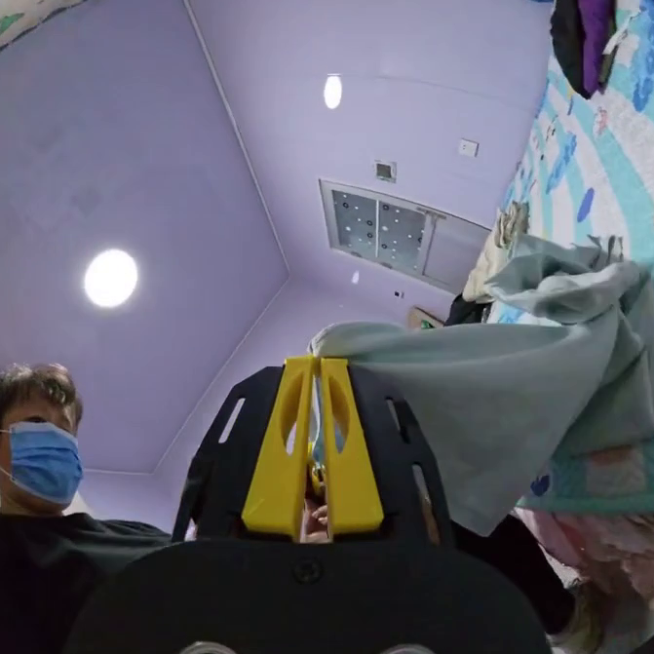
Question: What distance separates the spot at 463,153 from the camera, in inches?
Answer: Somewhere near 56.8 in.

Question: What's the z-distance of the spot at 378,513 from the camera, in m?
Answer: It's about 0.056 m away.

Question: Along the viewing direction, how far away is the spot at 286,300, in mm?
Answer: About 3918 mm from the camera.

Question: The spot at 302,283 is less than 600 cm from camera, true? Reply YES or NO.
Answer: YES

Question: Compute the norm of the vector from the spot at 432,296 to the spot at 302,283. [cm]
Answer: Close to 194.9 cm.

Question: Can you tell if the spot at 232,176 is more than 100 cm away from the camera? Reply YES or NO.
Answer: YES

